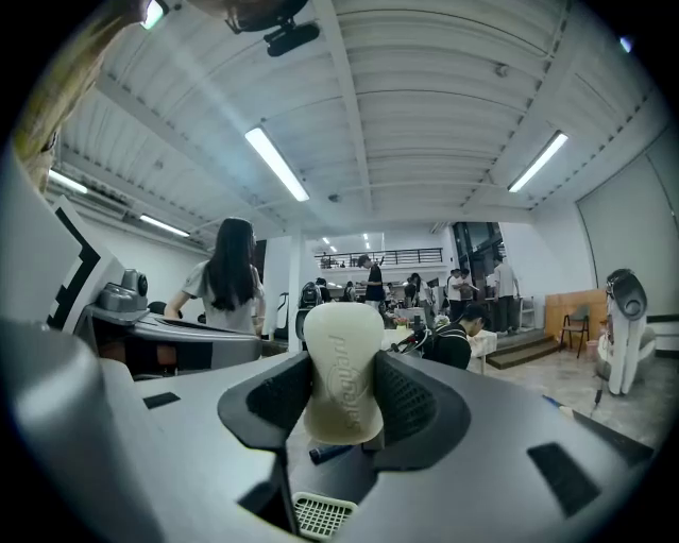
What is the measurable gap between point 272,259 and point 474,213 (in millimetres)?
4788

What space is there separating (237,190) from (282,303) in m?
2.610

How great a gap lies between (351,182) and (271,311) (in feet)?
11.063

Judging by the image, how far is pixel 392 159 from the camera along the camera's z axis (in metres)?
1.905

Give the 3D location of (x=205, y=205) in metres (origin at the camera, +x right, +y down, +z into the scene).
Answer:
(-2.768, -1.371, 2.660)

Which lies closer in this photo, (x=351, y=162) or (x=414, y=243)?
(x=351, y=162)

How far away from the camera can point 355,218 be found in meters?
3.205

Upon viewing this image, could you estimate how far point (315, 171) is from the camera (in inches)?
85.17

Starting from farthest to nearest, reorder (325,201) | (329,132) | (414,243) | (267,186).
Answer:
(414,243) > (325,201) > (267,186) > (329,132)

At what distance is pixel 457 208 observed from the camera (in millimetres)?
2788

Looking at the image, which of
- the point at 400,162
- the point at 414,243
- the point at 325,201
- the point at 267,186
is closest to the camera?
the point at 400,162

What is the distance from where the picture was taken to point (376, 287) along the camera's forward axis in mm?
3006

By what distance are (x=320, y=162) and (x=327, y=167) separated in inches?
5.47

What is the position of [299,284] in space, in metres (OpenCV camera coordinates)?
(-0.841, 0.265, 3.297)

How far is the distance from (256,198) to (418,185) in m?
2.872

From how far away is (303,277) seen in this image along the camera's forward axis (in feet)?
11.615

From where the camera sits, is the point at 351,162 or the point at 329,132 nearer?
the point at 329,132

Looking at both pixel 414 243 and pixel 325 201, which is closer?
pixel 325 201

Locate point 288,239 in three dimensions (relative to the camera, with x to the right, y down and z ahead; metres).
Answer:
(-1.272, -0.797, 3.890)

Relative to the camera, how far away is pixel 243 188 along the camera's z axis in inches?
93.44

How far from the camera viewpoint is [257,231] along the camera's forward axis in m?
3.734

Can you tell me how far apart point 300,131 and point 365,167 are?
2.933 feet

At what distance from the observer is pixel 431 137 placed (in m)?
1.456
